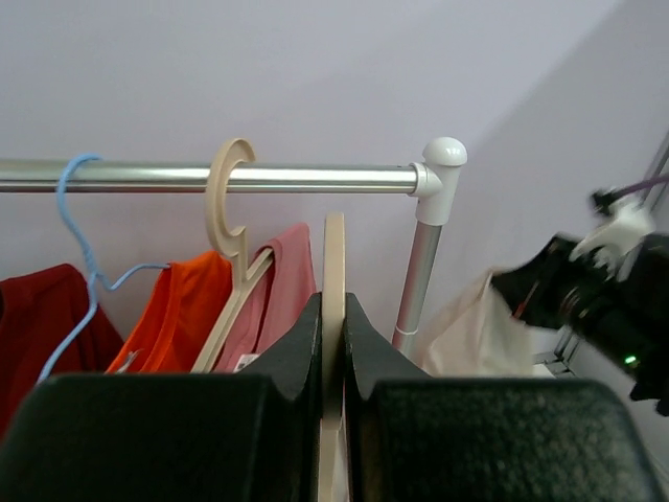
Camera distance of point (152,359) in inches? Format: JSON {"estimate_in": 14}
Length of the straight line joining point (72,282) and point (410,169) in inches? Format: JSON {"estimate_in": 15}
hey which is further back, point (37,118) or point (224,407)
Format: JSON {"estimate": "point (37,118)"}
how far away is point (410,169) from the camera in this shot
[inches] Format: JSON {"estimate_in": 12}
